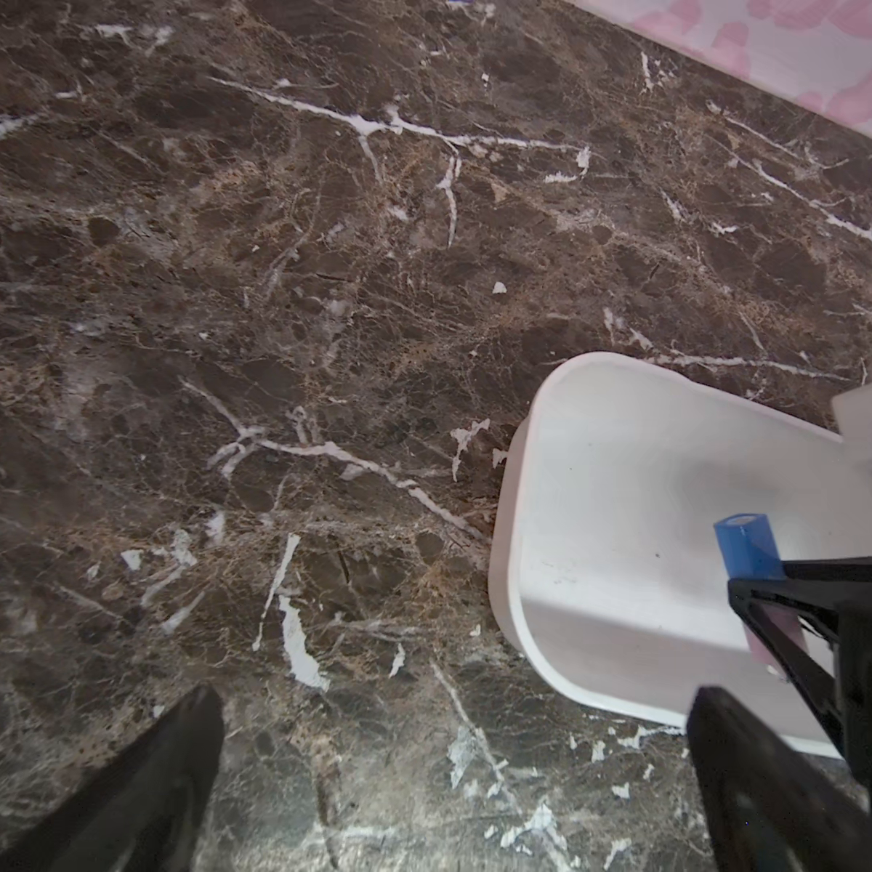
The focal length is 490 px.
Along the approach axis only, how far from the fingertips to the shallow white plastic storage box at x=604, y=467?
21.3 centimetres
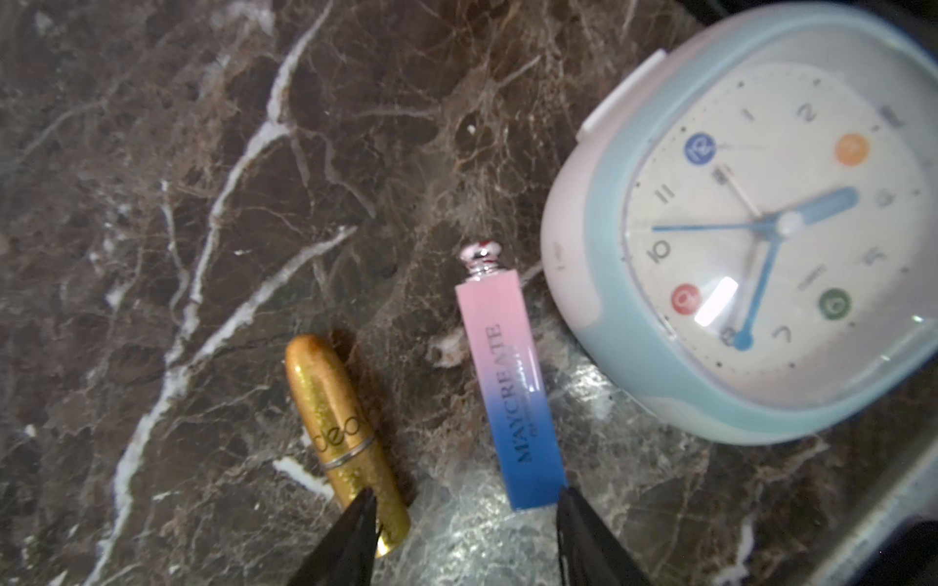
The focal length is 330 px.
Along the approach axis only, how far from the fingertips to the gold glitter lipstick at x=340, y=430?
1.5 centimetres
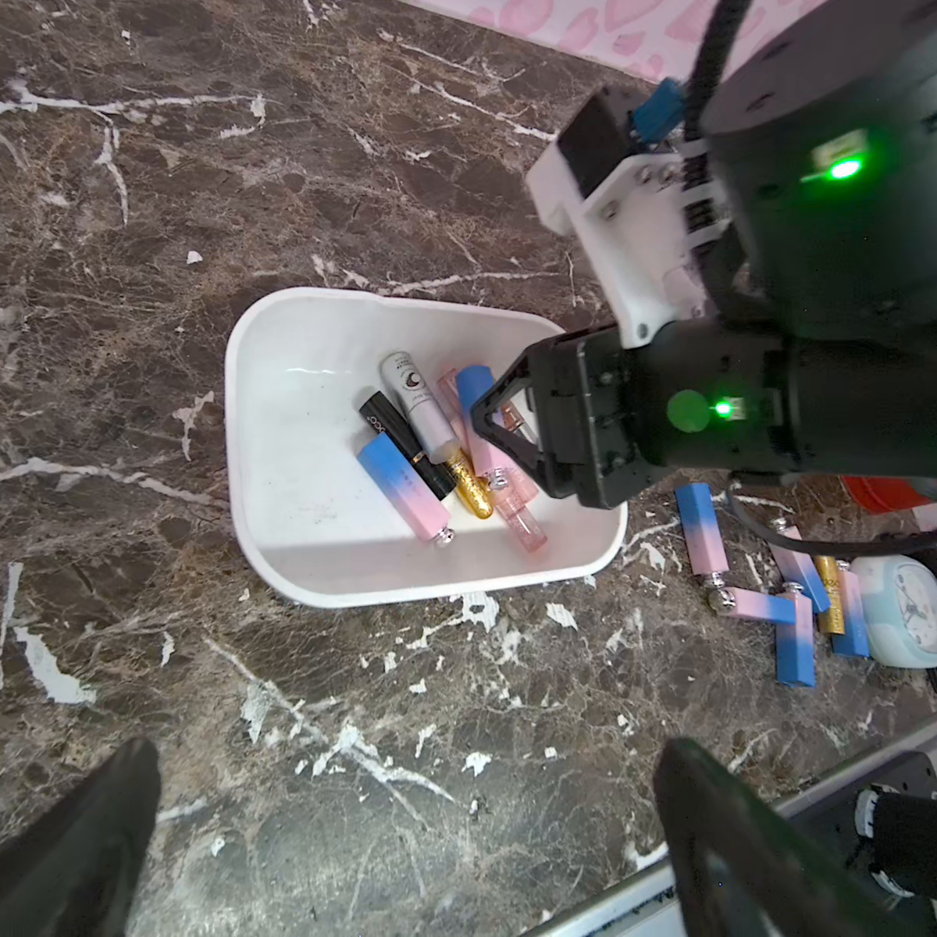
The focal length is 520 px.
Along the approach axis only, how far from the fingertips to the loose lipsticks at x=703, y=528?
29.7 centimetres
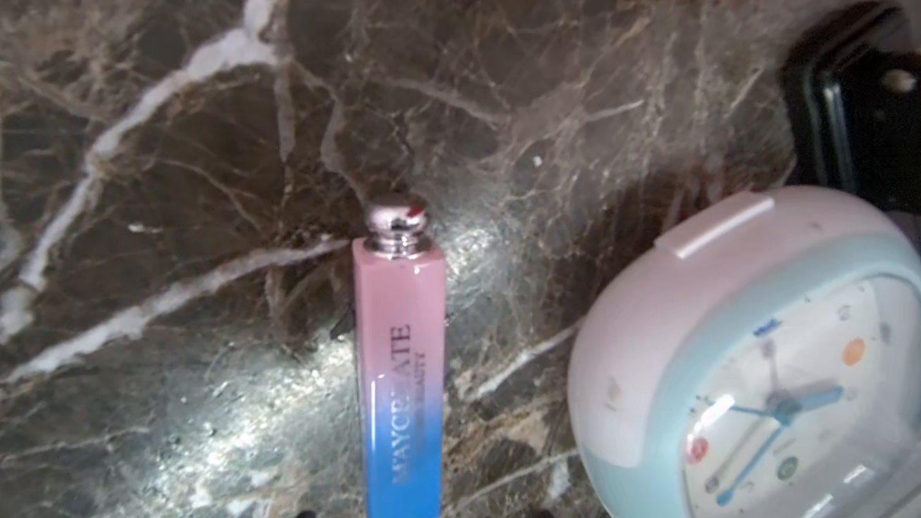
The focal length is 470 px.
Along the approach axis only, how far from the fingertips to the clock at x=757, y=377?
3.5 centimetres
